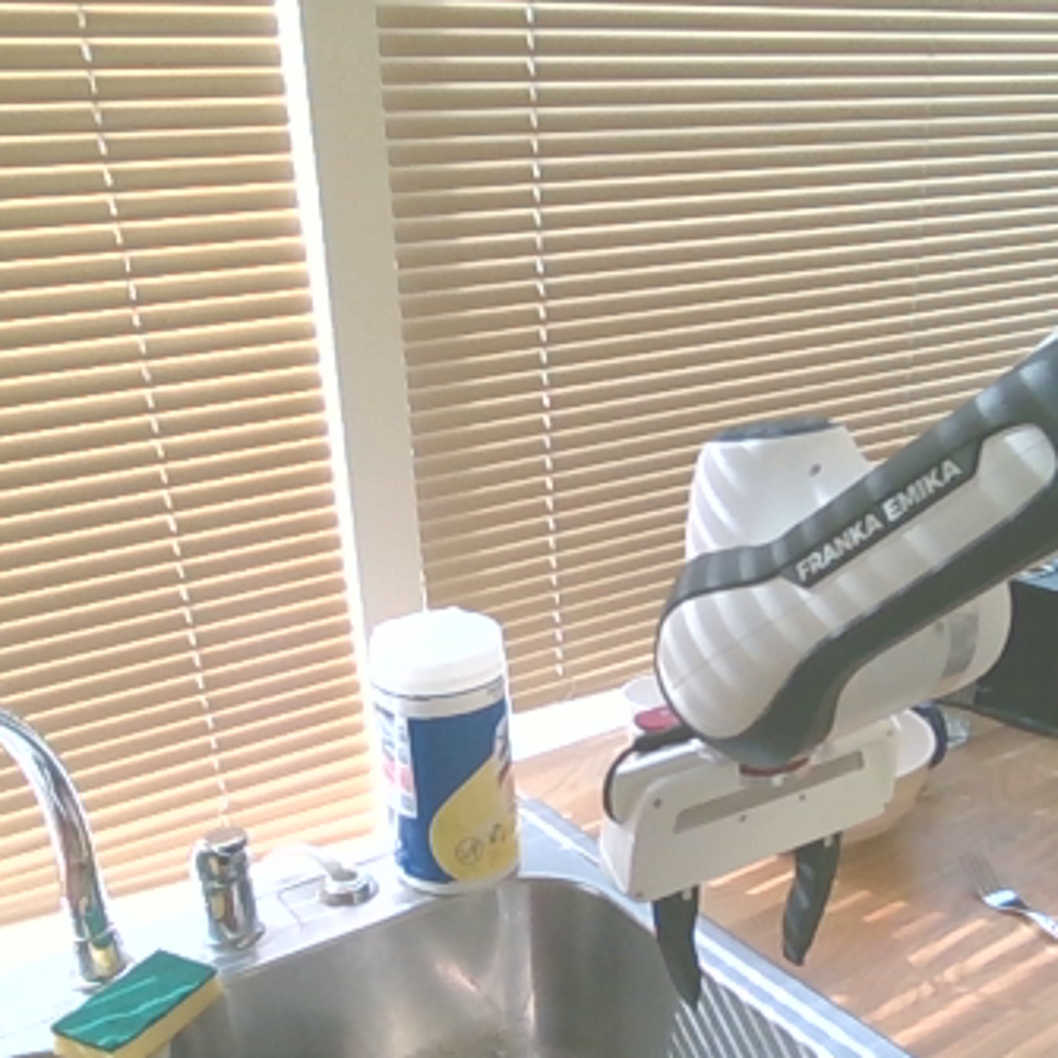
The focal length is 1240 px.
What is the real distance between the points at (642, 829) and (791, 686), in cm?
18.4
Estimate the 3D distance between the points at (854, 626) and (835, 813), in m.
0.29
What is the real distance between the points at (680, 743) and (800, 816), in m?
0.10
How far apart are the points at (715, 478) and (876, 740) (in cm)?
20.7
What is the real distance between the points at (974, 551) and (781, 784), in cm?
29.9
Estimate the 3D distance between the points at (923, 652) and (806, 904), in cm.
26.8
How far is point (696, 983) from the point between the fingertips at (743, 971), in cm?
4.9
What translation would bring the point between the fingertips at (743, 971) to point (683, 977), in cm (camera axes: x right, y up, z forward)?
-4.3, 0.3, -3.2
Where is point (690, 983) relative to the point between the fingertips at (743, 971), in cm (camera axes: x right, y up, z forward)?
-4.0, 0.0, -3.7
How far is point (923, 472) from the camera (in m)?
0.46
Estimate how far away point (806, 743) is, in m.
0.55
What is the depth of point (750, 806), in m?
0.72
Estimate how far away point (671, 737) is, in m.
0.69
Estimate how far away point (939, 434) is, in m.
0.45
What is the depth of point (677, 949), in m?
0.75
